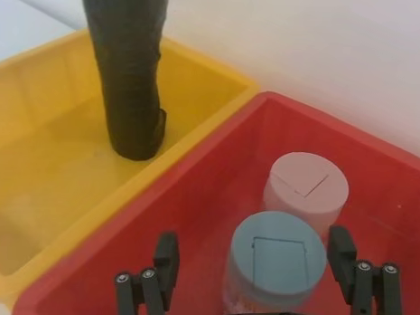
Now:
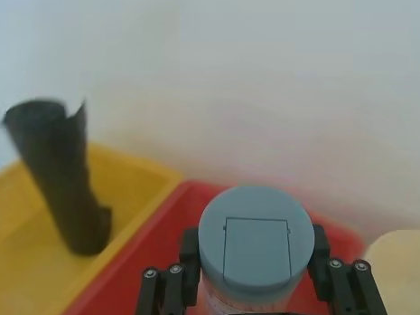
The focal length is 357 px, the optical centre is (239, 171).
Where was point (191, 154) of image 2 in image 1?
[268, 67]
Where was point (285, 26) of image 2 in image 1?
out of view
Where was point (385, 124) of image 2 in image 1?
out of view
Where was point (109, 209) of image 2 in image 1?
[164, 114]
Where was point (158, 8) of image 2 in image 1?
out of view
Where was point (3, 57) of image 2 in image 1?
out of view
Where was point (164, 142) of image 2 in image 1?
[238, 49]
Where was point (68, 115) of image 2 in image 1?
out of view
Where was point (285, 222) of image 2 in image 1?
moved
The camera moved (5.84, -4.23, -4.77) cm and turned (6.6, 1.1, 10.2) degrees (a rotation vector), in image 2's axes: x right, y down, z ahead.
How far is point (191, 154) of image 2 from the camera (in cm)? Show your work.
In image 1: (268, 67)
Lens distortion: small
Corrected for the turn = (268, 67) rotated by (-6.6, -1.1, -10.2) degrees = (246, 107)
Disparity in x = 246 - 191 = 55 px
Pixels from centre = 246 - 239 = 7 px
Depth = (focal length * move right - pixels from centre * move ahead) / disparity = (357 * 5.84 - 7 * (-4.77)) / 55 = (2084.88 - (-33.39)) / 55 = 2118.27 / 55 = 38.5 cm
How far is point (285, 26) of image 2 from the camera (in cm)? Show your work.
In image 1: out of view, so can't triangulate
Depth by eye: about 26.3 cm
